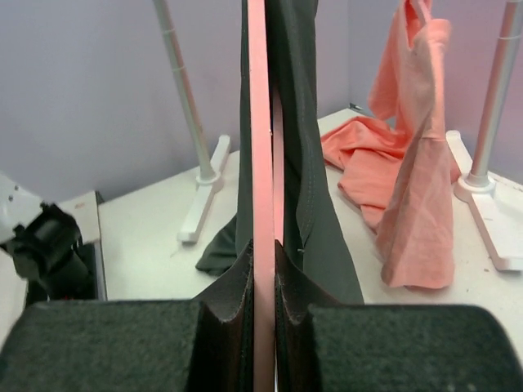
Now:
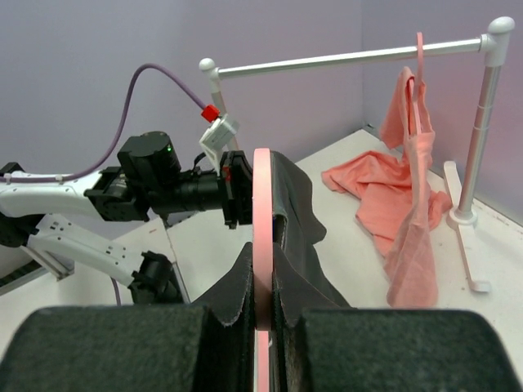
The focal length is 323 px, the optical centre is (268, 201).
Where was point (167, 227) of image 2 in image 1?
[99, 203]
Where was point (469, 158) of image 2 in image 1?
[490, 90]
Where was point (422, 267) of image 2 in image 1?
[436, 219]
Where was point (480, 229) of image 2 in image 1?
[499, 201]
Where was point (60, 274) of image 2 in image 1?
out of view
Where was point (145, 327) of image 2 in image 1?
on the gripper
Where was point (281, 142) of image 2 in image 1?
hidden
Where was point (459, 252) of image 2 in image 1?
[475, 227]
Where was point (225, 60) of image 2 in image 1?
out of view
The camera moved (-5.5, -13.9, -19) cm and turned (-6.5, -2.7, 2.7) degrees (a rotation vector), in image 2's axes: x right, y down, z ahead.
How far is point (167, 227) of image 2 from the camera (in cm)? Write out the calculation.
In image 1: (99, 203)
Lens distortion: small
With the camera's turn undone = (99, 203) rotated by (6.5, 2.7, -2.7) degrees = (117, 174)
Disparity in y = 174 − 227 = -53 px
Pixels from centre = 174 − 201 = -27 px
Depth = (focal length × move down − pixels from centre × move ahead) / disparity = (323 × (-13.9) − (-27) × (-19)) / (-53) = (-4489.7 − 513) / (-53) = -5002.7 / (-53) = 94.4 cm
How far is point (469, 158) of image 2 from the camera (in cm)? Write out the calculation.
In image 1: (490, 90)
Lens distortion: small
With the camera's turn undone = (490, 90) rotated by (6.5, 2.7, -2.7) degrees = (518, 30)
Disparity in y = 30 − 158 = -128 px
Pixels from centre = 30 − 201 = -171 px
Depth = (focal length × move down − pixels from centre × move ahead) / disparity = (323 × (-13.9) − (-171) × (-19)) / (-128) = (-4489.7 − 3249) / (-128) = -7738.7 / (-128) = 60.5 cm
